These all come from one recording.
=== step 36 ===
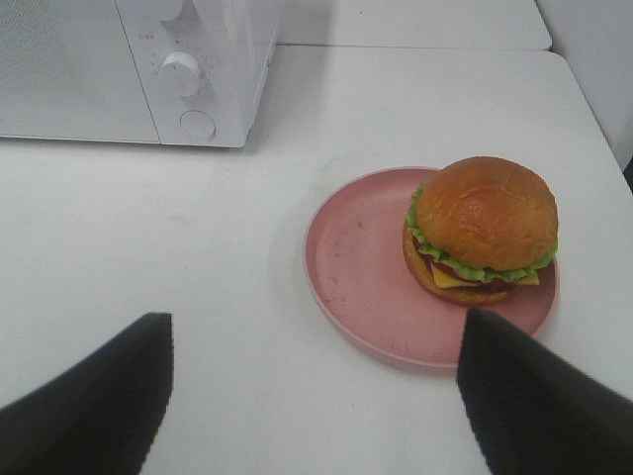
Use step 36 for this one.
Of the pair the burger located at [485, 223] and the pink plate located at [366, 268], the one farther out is the pink plate.
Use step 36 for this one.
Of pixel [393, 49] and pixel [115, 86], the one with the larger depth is pixel [393, 49].
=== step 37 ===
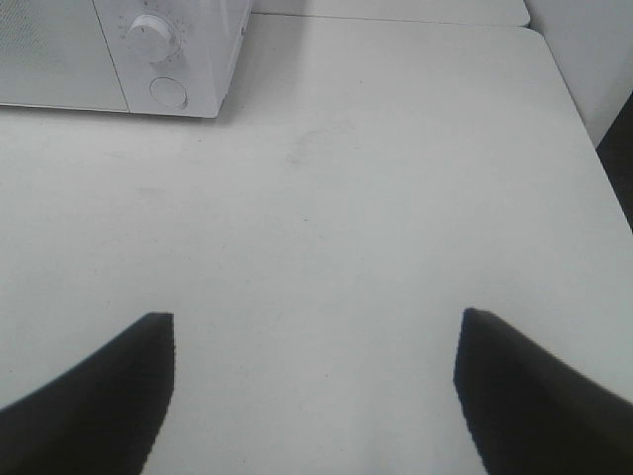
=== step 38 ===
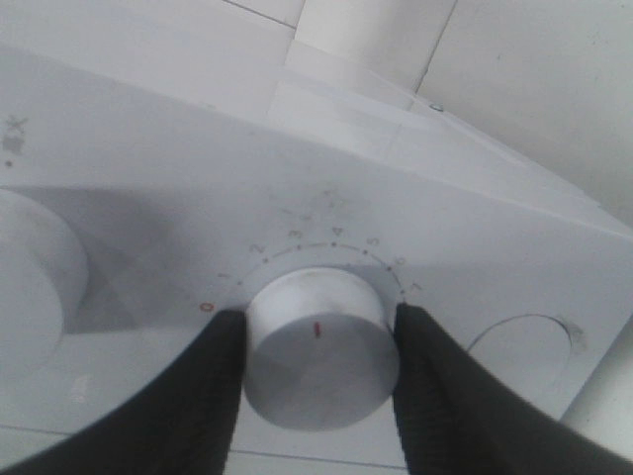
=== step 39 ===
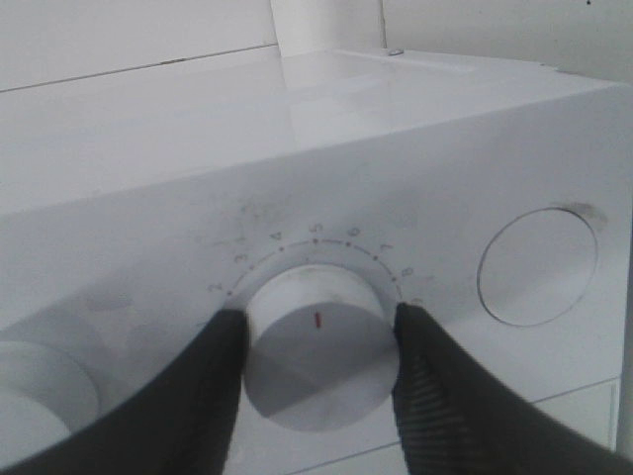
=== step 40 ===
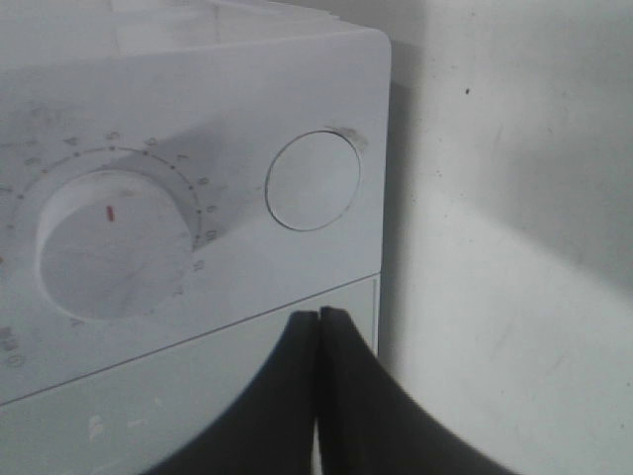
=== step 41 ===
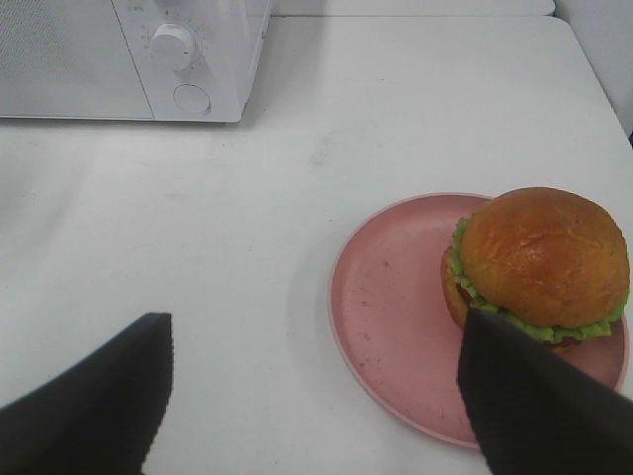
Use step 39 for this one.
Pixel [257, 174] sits 11.2 centimeters from the camera.
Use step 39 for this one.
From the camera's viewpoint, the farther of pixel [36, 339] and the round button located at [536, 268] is the round button located at [536, 268].
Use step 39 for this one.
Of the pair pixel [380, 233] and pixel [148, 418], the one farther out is pixel [380, 233].
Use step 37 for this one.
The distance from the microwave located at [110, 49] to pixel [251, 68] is 18.1 centimeters.
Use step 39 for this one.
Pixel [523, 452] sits 6.4 centimeters from the camera.
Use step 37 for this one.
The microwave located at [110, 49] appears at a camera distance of 46.3 centimeters.
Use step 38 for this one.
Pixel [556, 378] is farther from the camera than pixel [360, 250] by 3.2 centimeters.
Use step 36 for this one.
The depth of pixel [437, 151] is 54.7 centimeters.
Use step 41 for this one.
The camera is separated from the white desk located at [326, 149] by 51.6 centimeters.
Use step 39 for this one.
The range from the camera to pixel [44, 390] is 10.5 centimeters.
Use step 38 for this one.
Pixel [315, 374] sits 11.2 centimeters from the camera.
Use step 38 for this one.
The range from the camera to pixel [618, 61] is 20.0 centimeters.
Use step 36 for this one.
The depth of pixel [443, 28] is 72.5 centimeters.
